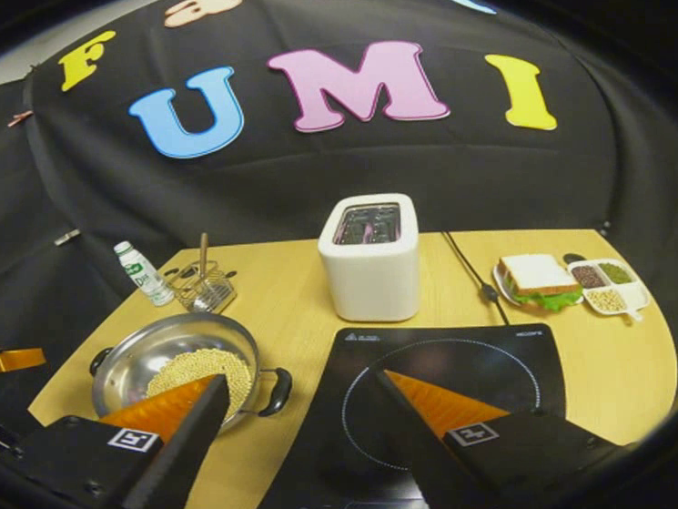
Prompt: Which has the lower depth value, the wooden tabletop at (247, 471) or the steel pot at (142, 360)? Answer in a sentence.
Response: Checking the wooden tabletop at (247, 471) against the steel pot at (142, 360), the one with less depth is the wooden tabletop.

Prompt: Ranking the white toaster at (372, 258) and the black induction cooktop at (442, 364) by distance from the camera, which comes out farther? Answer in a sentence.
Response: Comparing the black induction cooktop at (442, 364) and the white toaster at (372, 258), the more distant object is the white toaster.

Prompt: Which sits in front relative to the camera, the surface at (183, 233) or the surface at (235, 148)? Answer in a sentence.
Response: Between the surface at (183, 233) and the surface at (235, 148), the one closer to the camera is the surface at (235, 148).

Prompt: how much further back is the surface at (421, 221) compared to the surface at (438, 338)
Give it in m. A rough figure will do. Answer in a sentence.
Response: The surface at (421, 221) is more remote from the camera than the surface at (438, 338) by 0.42 m.

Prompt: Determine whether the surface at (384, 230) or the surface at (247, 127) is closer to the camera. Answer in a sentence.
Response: Comparing the surface at (384, 230) with the surface at (247, 127), the nearer to the camera is the surface at (384, 230).

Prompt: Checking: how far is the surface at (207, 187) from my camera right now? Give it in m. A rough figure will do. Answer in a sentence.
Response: Seen from the camera, the surface at (207, 187) lies at a depth of 0.74 m.

